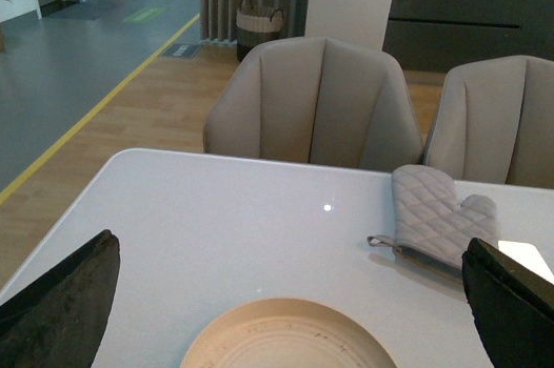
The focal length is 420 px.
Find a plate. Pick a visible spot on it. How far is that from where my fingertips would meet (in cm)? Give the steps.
Where the fingertips would meet: at (286, 248), depth ≈ 10.2 cm
Plate: at (261, 355), depth ≈ 44.3 cm
Ahead = object depth - fingertip depth = 44.3 - 10.2 = 34.1 cm
Right of the fingertips ≈ 0.3 cm
Down from the fingertips ≈ 18.6 cm
Total distance = sqrt(ahead^2 + right^2 + down^2) = sqrt(34.1^2 + 0.3^2 + 18.6^2) = 38.8 cm
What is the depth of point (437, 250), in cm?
54.2
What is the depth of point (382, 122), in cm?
82.6
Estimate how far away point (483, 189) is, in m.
0.762
